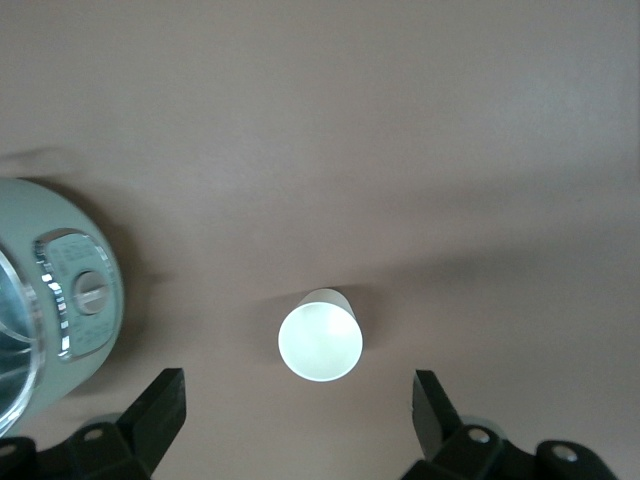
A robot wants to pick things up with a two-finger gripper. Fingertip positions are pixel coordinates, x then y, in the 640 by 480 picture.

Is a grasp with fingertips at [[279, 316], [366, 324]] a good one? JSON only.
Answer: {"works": true}

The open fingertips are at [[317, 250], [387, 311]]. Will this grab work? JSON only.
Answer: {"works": false, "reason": "misses"}

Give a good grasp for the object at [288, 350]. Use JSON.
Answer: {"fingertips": [[277, 321], [367, 336]]}

